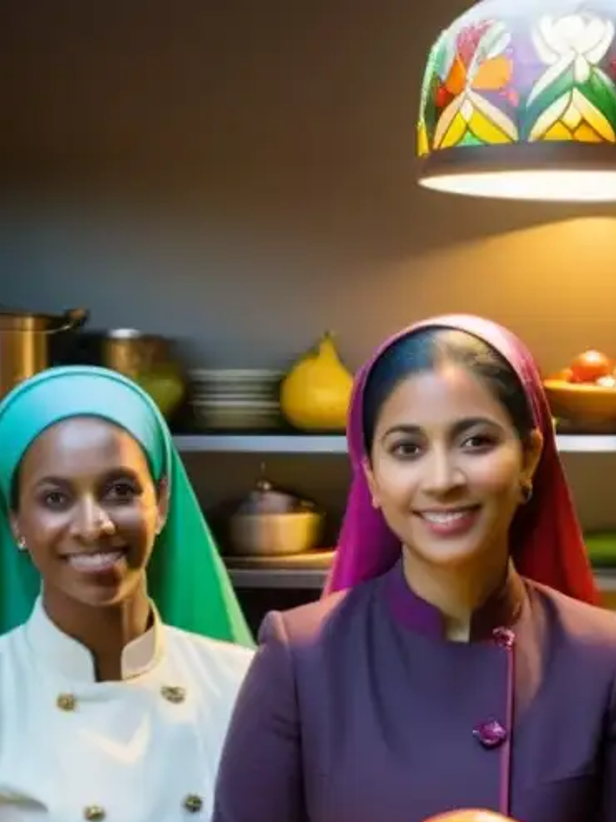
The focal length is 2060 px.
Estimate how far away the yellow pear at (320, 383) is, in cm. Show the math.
Opposite edges: (329, 333), (329, 433)
Physical size ~ 27.1 cm
Apparent size = 433 - 333 = 100 px
Depth = focal length * physical size / apparent size = 2060 * 27.1 / 100 = 558.3 cm
